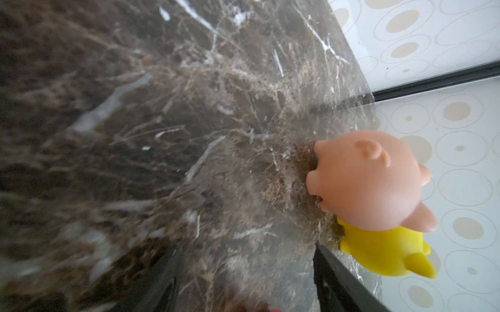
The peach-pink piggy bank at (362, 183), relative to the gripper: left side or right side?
Right.
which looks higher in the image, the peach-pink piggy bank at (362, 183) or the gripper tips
The peach-pink piggy bank at (362, 183).
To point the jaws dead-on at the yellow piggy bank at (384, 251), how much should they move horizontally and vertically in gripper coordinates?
Right 7.5in and down 5.3in.
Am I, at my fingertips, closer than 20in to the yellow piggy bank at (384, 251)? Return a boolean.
True
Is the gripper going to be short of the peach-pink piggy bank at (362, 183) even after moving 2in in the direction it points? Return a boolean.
True
